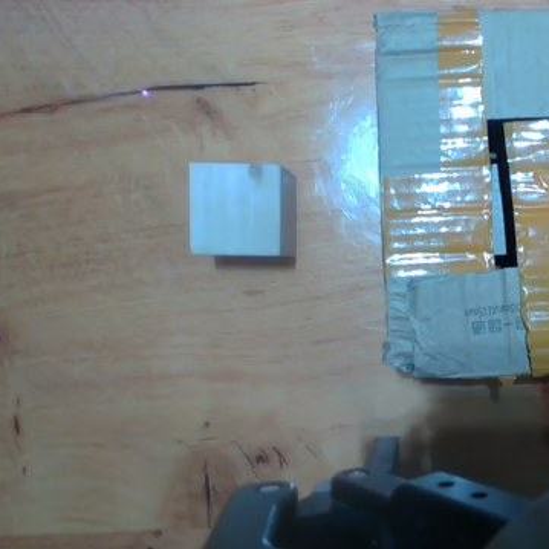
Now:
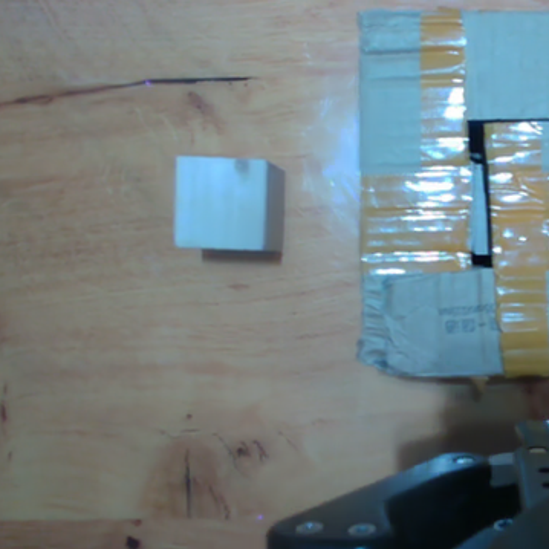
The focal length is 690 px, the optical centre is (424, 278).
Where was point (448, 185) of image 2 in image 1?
[470, 185]
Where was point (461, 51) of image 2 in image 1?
[478, 50]
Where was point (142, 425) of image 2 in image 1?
[158, 436]
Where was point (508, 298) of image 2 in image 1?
[534, 297]
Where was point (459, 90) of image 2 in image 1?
[477, 90]
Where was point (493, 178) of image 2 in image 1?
[514, 177]
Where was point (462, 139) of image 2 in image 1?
[482, 139]
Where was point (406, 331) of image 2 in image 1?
[431, 332]
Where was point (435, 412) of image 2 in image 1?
[452, 414]
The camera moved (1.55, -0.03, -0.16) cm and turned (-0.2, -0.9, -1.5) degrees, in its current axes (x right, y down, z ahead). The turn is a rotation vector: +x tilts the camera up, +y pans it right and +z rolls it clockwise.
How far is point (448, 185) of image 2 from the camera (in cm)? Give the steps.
In image 1: (470, 185)
Lens distortion: small
Corrected for the turn = (470, 185) rotated by (0.2, 0.9, 1.5) degrees = (483, 184)
Parallax in x = 483 - 448 = 35 px
Pixels from centre = 483 - 424 = 59 px
Depth = (focal length · move right - pixels from centre · move ahead) / parallax = (690 · 1.55 - 59 · (-0.16)) / 35 = (1069.5 - (-9.44)) / 35 = 1078.94 / 35 = 30.8 cm
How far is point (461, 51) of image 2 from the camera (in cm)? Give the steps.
In image 1: (478, 50)
Lens distortion: small
Corrected for the turn = (478, 50) rotated by (0.2, 0.9, 1.5) degrees = (495, 49)
Parallax in x = 495 - 461 = 34 px
Pixels from centre = 495 - 424 = 71 px
Depth = (focal length · move right - pixels from centre · move ahead) / parallax = (690 · 1.55 - 71 · (-0.16)) / 34 = (1069.5 - (-11.36)) / 34 = 1080.86 / 34 = 31.8 cm
